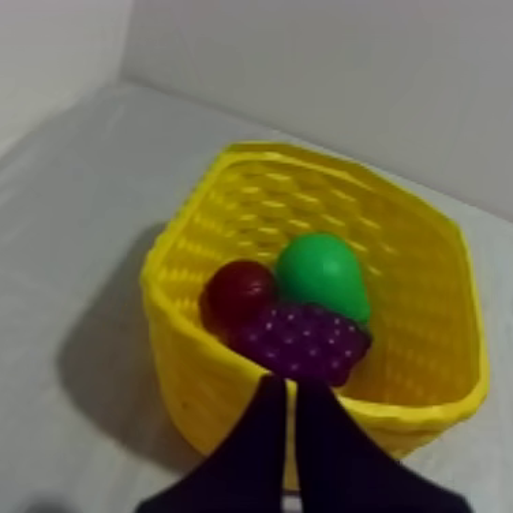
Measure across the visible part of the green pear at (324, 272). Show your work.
Actual span ≈ 6.7 cm
Opposite edges: (280, 256), (366, 288)
Span in pixels = √((366 - 280)² + (288 - 256)²) = 92 px
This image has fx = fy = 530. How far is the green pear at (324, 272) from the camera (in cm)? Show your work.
Distance from the camera = focal length × actual span / span in pixels = 530 × 6.7 / 92 = 38.6 cm
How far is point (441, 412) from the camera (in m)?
0.214
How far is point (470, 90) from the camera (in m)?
0.563
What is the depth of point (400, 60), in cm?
56.7
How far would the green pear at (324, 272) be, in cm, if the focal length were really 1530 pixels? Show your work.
Distance from the camera = focal length × actual span / span in pixels = 1530 × 6.7 / 92 = 111.4 cm
